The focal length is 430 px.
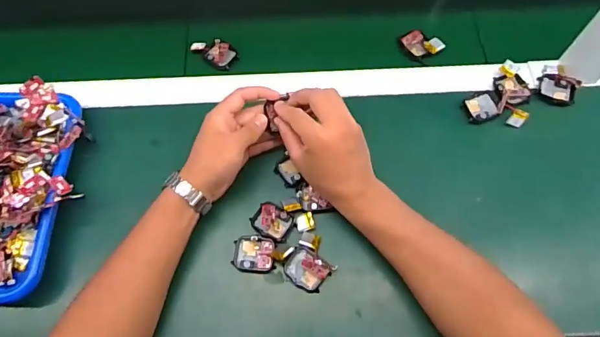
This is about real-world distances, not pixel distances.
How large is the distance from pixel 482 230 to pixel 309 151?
0.234 meters

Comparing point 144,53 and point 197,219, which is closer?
point 197,219

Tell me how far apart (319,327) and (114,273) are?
21.3 cm

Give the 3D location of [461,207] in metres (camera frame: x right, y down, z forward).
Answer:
(0.192, 0.047, 0.515)

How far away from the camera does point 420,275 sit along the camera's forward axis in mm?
414

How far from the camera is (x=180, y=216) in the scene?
0.448 m

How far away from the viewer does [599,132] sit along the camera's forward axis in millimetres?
527

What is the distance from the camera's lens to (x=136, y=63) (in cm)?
73.3

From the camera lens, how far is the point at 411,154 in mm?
529

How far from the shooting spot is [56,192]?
469mm

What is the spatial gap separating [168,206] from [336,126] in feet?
0.620

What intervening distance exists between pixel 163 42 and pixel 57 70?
0.597ft

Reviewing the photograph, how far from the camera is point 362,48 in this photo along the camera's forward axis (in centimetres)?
86.3

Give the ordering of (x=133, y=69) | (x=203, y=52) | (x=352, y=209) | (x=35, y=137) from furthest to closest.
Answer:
(x=133, y=69)
(x=203, y=52)
(x=35, y=137)
(x=352, y=209)

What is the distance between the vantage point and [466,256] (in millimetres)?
399

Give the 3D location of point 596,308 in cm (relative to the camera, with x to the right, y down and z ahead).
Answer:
(31.0, 14.7, 45.1)

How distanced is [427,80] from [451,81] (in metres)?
0.030

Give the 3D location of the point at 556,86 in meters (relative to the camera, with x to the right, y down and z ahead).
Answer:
(0.324, -0.104, 0.546)

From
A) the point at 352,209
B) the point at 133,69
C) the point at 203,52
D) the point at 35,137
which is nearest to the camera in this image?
the point at 352,209

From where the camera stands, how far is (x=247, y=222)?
0.488 metres

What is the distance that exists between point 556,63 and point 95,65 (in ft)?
2.198

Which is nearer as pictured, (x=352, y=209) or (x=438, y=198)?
(x=352, y=209)

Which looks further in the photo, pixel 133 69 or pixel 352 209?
pixel 133 69
